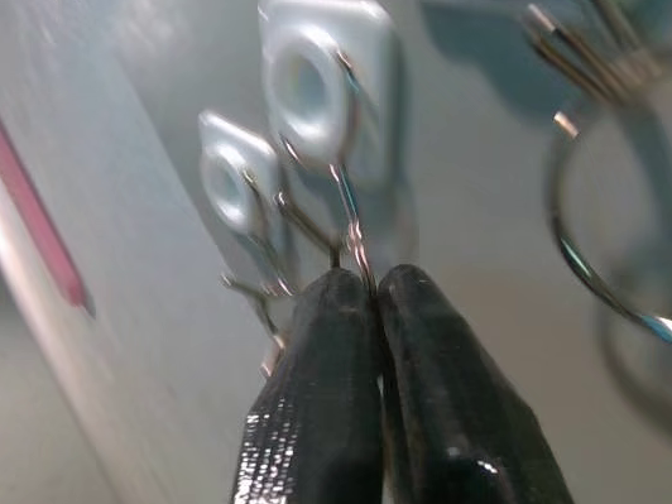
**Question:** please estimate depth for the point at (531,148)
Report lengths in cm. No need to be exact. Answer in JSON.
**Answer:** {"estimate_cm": 8}

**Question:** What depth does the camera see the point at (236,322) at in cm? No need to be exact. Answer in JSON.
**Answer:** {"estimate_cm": 23}

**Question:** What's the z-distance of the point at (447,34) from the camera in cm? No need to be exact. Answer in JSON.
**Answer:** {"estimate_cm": 9}

